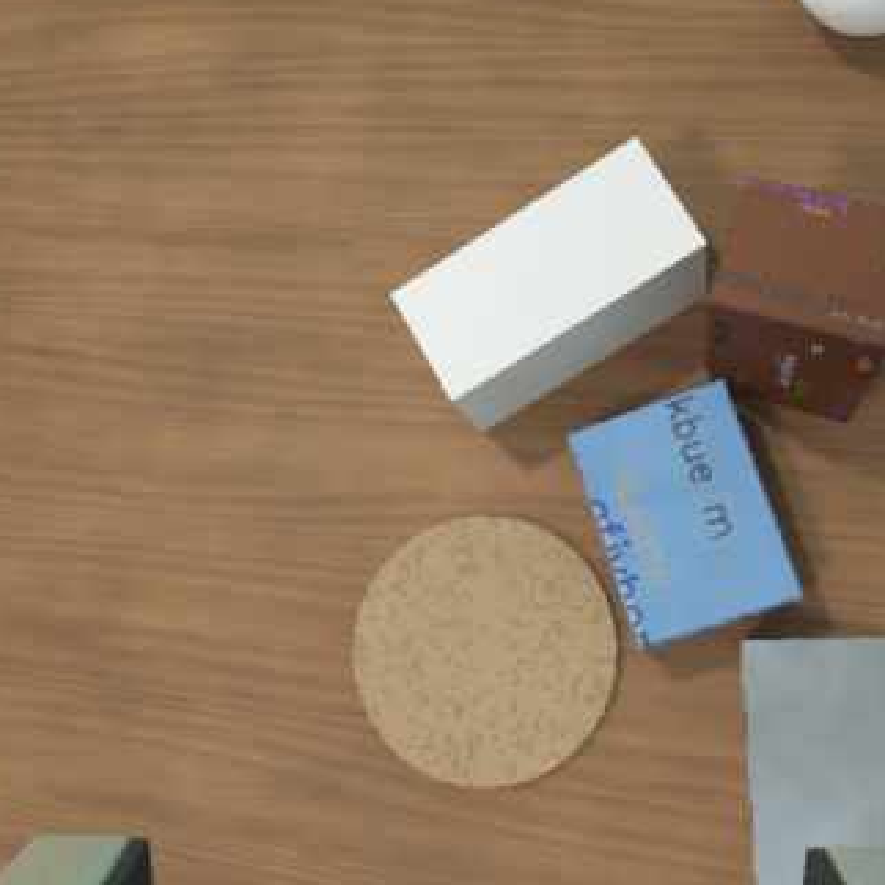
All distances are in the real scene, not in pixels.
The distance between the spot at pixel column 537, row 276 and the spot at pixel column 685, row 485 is 85 mm.
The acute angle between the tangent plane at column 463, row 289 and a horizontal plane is 0 deg.
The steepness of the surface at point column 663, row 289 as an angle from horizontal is 90 deg.
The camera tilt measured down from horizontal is 70 deg.
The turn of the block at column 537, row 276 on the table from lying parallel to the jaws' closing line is 30 deg.
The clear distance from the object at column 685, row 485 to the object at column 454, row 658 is 6 mm.
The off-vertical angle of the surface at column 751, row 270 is 90 deg.
